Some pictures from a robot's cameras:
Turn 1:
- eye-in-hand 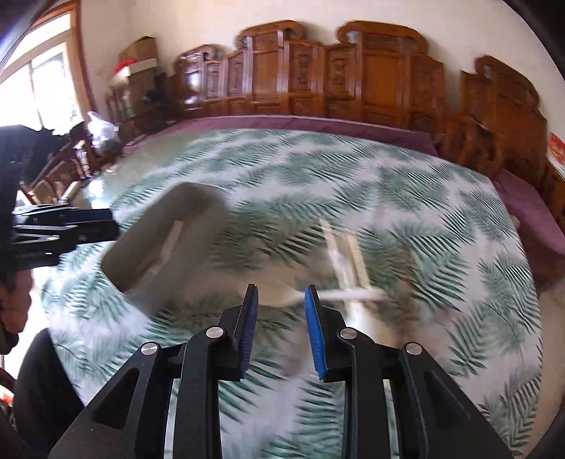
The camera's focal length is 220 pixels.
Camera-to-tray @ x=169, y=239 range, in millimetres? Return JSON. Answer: {"estimate_mm": 323}
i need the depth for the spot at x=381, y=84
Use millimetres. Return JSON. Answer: {"estimate_mm": 846}
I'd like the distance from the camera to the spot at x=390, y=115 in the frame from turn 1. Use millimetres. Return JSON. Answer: {"estimate_mm": 918}
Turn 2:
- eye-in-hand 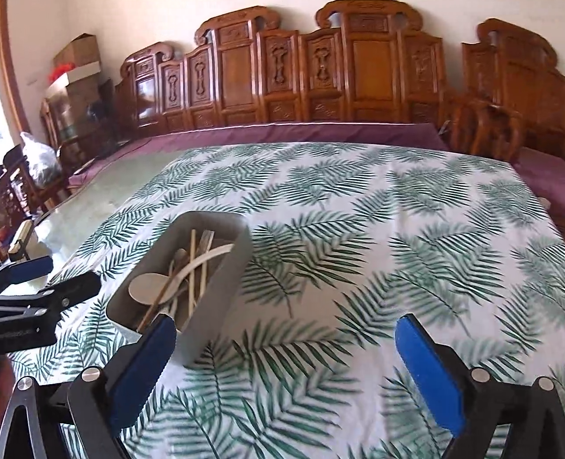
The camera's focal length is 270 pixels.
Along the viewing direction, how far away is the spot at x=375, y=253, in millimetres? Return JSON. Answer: {"estimate_mm": 349}
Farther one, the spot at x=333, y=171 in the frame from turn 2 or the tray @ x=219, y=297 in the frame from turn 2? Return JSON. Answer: {"estimate": "spot at x=333, y=171 in the frame from turn 2"}
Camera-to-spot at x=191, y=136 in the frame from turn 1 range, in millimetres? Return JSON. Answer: {"estimate_mm": 721}
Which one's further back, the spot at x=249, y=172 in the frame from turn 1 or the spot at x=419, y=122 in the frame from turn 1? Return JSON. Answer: {"estimate": "spot at x=419, y=122 in the frame from turn 1"}
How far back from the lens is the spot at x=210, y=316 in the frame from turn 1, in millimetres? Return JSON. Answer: {"estimate_mm": 228}
